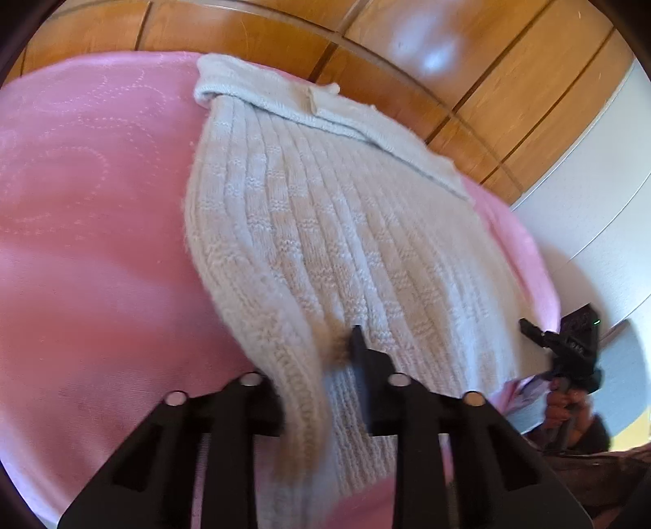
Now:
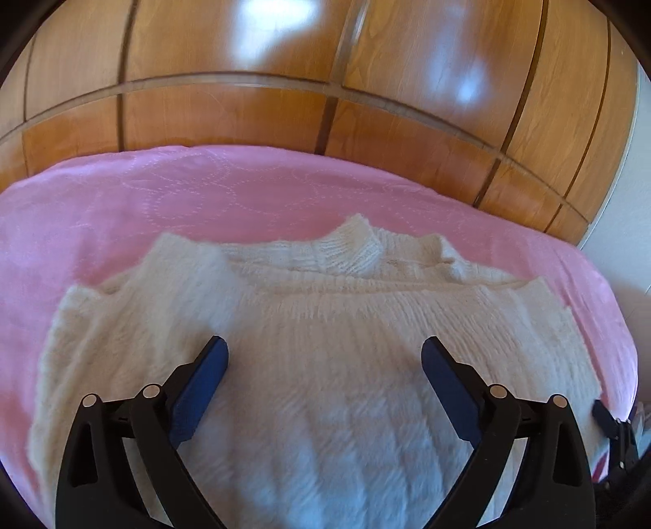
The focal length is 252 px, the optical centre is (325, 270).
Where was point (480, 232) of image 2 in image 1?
hidden
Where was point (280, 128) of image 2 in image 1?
[286, 56]
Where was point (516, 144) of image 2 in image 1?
[465, 109]
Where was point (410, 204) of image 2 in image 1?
hidden
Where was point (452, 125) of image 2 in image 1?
[418, 83]
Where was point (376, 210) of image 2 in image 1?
hidden
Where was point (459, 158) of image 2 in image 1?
[417, 107]
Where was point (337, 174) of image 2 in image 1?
hidden
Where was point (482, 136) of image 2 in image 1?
[440, 97]
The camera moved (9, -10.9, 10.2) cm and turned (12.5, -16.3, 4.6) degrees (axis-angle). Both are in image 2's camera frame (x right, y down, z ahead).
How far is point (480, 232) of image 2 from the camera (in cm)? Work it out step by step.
Same point in image 1: hidden, so can't triangulate
Estimated depth ≈ 36.3 cm
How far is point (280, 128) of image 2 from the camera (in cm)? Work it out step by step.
Same point in image 1: (286, 56)
Lens distortion: too large to triangulate
Estimated depth ≈ 39.2 cm
